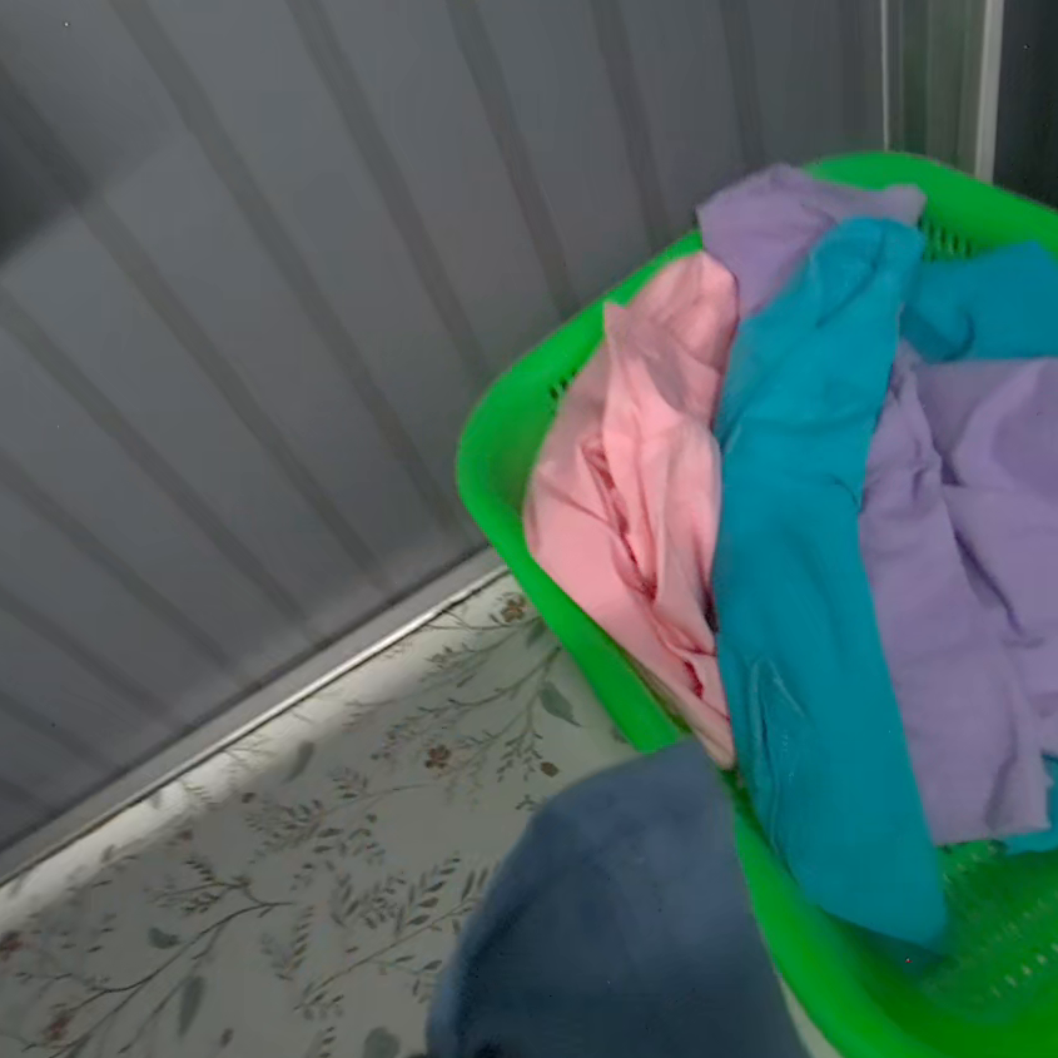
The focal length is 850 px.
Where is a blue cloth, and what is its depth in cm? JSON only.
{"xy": [815, 718], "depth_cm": 32.3}
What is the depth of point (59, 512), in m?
0.439
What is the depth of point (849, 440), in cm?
33.3
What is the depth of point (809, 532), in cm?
33.1
